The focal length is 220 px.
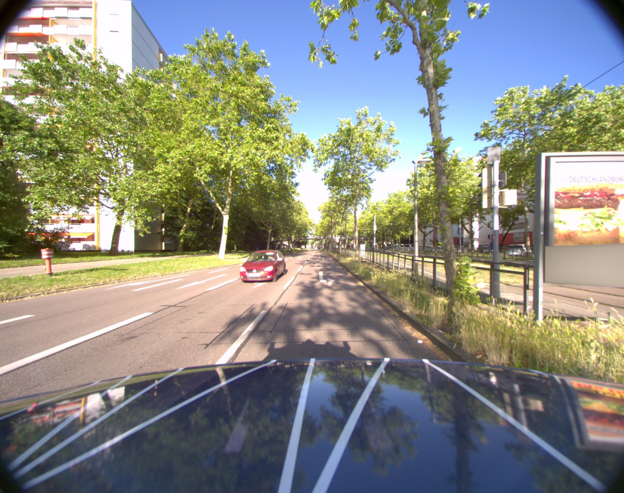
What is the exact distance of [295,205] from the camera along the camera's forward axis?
39.0 m

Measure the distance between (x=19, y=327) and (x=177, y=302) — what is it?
3.16 m

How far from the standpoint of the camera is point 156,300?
24.7ft

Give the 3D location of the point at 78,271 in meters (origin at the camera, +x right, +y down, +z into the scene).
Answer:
(-12.62, 1.21, 11.77)

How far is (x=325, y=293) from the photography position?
7.84 meters

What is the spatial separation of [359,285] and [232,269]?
11.5m

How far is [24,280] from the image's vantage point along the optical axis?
913 centimetres

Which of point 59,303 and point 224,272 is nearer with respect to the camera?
point 59,303

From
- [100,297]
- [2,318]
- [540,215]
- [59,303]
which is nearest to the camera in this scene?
[540,215]

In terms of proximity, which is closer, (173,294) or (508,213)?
(508,213)

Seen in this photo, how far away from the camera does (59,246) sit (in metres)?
18.0

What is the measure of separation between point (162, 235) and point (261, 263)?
41.3 m

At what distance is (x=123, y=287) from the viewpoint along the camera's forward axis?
10281mm

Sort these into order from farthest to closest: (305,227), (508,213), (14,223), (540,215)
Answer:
(305,227), (14,223), (508,213), (540,215)

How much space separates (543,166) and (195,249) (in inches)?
1590

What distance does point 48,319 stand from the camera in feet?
18.7

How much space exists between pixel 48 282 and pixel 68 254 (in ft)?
39.5

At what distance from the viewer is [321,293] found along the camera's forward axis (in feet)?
26.2

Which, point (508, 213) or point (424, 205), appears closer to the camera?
point (508, 213)

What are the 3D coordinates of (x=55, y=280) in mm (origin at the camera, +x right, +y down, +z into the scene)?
(-11423, 1382, 9718)

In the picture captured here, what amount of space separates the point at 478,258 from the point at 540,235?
1979 cm

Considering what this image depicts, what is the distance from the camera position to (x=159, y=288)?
32.5ft

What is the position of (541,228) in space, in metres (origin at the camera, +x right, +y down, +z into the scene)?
(3.36, -0.30, 3.22)
